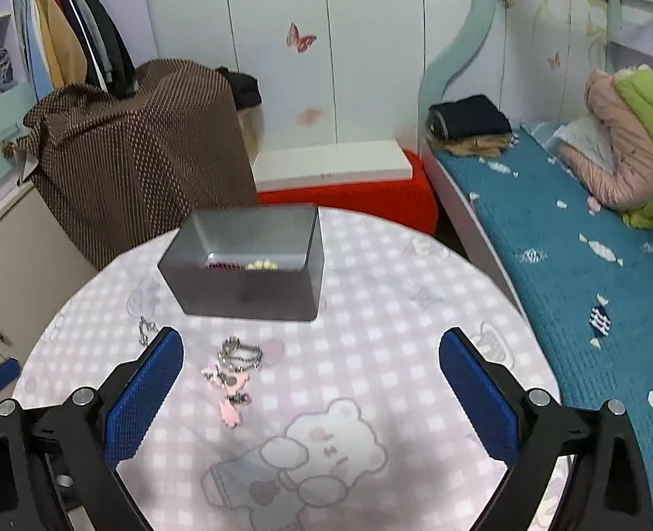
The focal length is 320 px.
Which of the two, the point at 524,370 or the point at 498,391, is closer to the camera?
the point at 498,391

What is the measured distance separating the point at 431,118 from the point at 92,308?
4.302ft

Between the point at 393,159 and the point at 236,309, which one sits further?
the point at 393,159

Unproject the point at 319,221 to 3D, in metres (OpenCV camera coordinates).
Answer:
(-0.007, -0.042, 0.302)

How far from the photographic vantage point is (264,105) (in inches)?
48.24

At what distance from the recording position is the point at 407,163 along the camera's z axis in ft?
3.784

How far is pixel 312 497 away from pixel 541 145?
5.015 feet

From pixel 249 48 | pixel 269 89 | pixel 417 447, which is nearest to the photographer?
pixel 417 447

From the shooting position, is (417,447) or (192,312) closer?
(417,447)

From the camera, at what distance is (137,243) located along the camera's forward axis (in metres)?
0.761

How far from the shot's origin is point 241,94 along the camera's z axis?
39.93 inches

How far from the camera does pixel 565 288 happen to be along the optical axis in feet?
1.983

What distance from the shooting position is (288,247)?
351 mm

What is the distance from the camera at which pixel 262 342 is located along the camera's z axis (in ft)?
0.917

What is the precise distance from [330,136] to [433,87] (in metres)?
0.512

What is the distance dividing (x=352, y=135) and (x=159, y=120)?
3.033 feet

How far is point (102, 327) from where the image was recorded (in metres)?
0.298

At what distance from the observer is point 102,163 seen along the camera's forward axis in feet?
1.977

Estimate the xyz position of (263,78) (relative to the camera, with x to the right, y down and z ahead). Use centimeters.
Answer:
(-25.7, -77.3, 114.4)

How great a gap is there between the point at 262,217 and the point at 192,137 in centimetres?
56.0

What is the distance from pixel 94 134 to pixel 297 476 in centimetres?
78.1

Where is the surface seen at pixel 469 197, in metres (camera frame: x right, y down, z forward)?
(0.453, -0.207, 0.922)

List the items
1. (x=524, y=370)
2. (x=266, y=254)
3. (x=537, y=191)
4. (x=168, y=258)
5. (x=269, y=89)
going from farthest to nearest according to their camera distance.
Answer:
(x=269, y=89), (x=537, y=191), (x=266, y=254), (x=168, y=258), (x=524, y=370)
